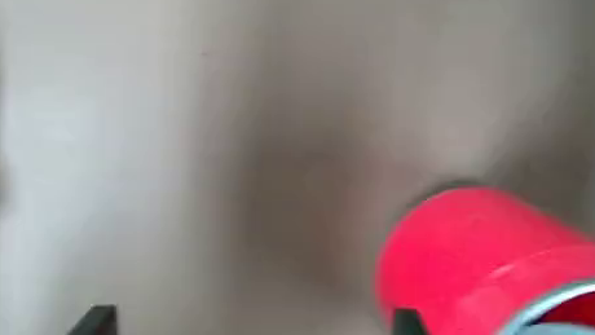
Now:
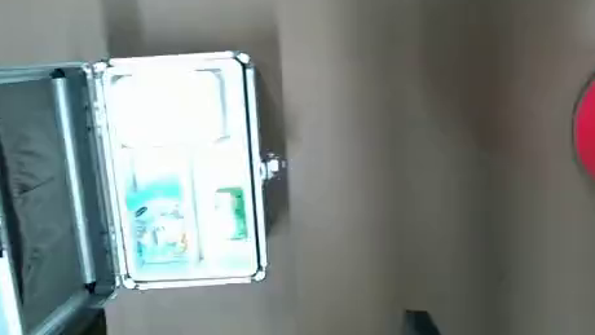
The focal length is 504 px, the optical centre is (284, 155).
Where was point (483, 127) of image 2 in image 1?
[259, 241]
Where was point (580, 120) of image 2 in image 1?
[382, 258]
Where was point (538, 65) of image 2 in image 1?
[343, 176]
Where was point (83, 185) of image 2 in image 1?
out of view
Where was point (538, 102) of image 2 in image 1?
[336, 223]
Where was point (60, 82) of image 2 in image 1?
out of view
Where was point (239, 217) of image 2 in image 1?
out of view
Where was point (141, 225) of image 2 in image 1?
out of view
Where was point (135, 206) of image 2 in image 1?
out of view
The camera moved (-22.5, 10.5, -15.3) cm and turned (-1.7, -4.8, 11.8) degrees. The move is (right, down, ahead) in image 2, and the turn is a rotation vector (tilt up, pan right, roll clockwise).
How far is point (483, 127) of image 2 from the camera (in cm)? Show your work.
In image 1: (259, 241)
Lens distortion: small
With the camera's turn undone = (259, 241) rotated by (1.7, 4.8, -11.8) degrees = (317, 225)
Shift in x = 317 - 483 = -166 px
Pixels from centre = 317 - 284 = 33 px
Depth = (focal length × move right - pixels from centre × move ahead) / shift = (504 × (-22.5) - 33 × (-15.3)) / (-166) = (-11340 - (-504.9)) / (-166) = -10835.1 / (-166) = 65.3 cm
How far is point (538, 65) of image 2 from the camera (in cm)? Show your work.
In image 1: (343, 176)
Lens distortion: small
With the camera's turn undone = (343, 176) rotated by (1.7, 4.8, -11.8) degrees = (388, 144)
Shift in x = 388 - 538 = -150 px
Pixels from centre = 388 - 284 = 104 px
Depth = (focal length × move right - pixels from centre × move ahead) / shift = (504 × (-22.5) - 104 × (-15.3)) / (-150) = (-11340 - (-1591.2)) / (-150) = -9748.8 / (-150) = 65.0 cm
